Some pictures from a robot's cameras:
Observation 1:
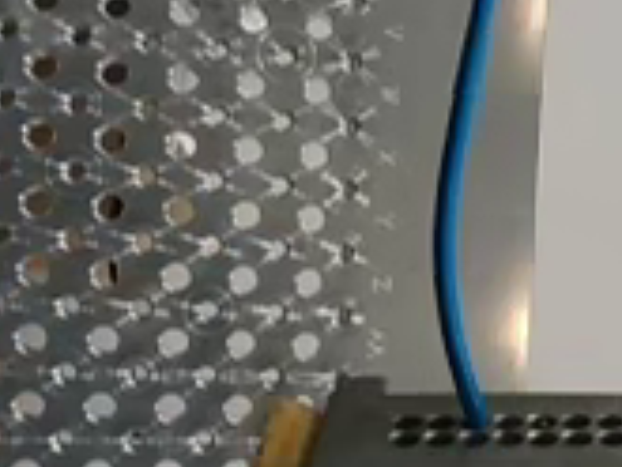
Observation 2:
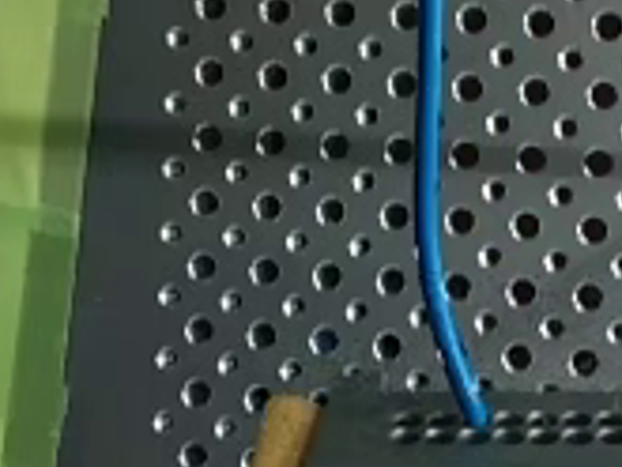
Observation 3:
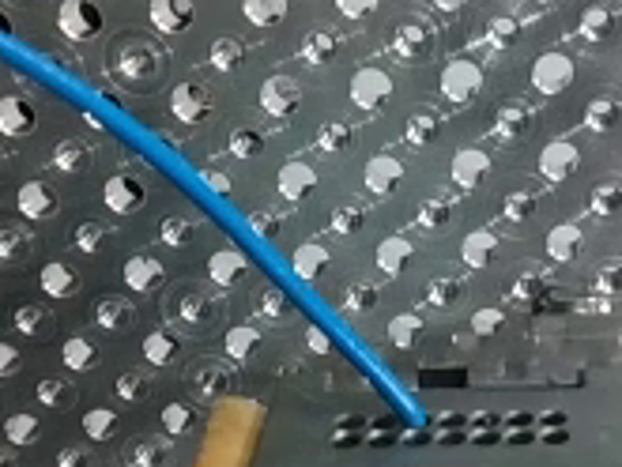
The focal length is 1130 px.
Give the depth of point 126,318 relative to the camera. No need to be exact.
0.33 m
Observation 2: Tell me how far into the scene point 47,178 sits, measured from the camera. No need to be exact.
0.37 m
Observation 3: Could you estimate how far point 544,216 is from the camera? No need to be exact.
0.29 m
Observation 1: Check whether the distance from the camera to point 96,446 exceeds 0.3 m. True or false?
True
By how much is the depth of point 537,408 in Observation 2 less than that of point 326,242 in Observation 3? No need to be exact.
0.20 m
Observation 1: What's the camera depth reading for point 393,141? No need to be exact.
0.37 m
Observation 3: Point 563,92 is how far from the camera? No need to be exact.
0.28 m
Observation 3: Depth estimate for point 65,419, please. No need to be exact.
0.35 m
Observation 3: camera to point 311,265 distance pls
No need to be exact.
0.31 m
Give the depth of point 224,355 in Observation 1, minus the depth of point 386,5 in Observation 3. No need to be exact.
0.08 m
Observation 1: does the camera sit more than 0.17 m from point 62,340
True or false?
True
